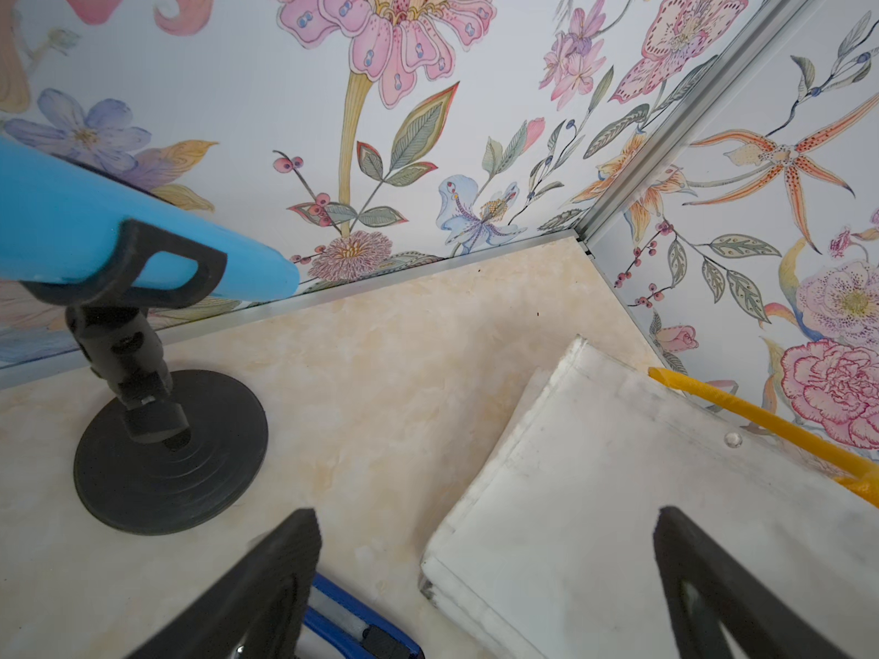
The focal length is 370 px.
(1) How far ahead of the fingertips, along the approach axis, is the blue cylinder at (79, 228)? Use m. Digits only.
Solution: 0.042
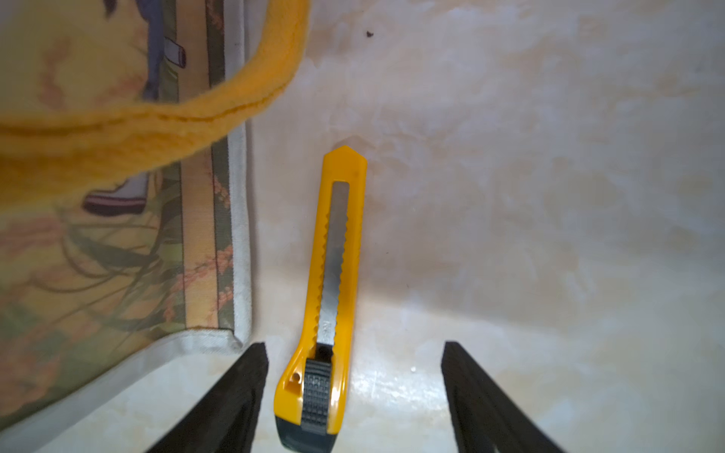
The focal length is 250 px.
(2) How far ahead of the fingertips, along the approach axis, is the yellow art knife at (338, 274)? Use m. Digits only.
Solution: 0.044
